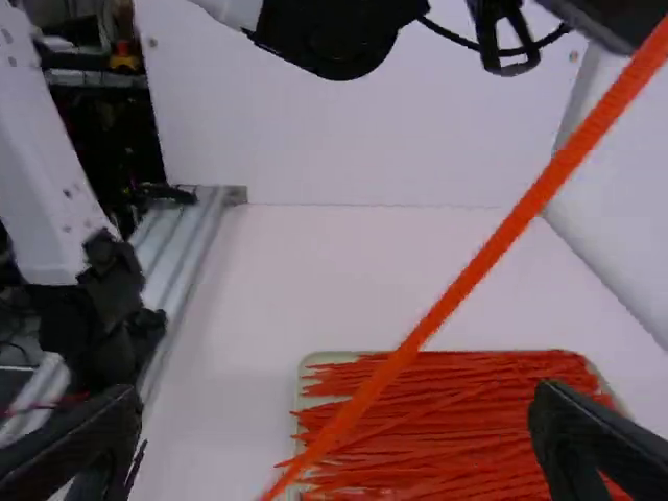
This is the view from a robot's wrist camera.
**Question:** Distance, the spot at pixel (234, 100) to the spot at pixel (622, 194)? Give it in centimeters.
**Answer:** About 68.0 centimeters

**Question:** How much farther off is the spot at pixel (622, 194) than the spot at pixel (625, 458)? Give it in centimeters.
**Answer:** About 60.5 centimeters

**Question:** Seen from the camera, which is farther off, the spot at pixel (134, 52) or the spot at pixel (569, 453)?
**Answer:** The spot at pixel (134, 52)

**Question:** Going by depth from the camera, is the spot at pixel (630, 398) the nearer one relative to the spot at pixel (234, 100)? True or false?
**Answer:** True

**Question:** How far off is the spot at pixel (568, 213) from whoever took this picture? Give it in centimeters.
**Answer:** About 80.8 centimeters

**Question:** Based on this photo, what's the distance between the spot at pixel (625, 458) and the spot at pixel (569, 453)? Give it in centimeters.
**Answer:** About 1.7 centimeters

